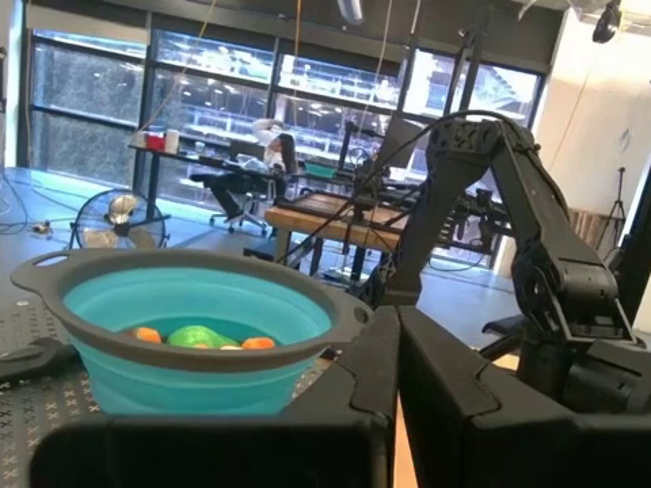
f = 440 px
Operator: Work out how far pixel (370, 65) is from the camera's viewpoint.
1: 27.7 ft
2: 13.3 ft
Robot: 2: 13.3 ft
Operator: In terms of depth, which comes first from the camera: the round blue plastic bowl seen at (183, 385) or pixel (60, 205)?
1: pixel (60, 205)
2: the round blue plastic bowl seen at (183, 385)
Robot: 2: the round blue plastic bowl seen at (183, 385)
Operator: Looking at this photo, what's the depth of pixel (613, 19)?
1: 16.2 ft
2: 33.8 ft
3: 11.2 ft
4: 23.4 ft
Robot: 3: 11.2 ft
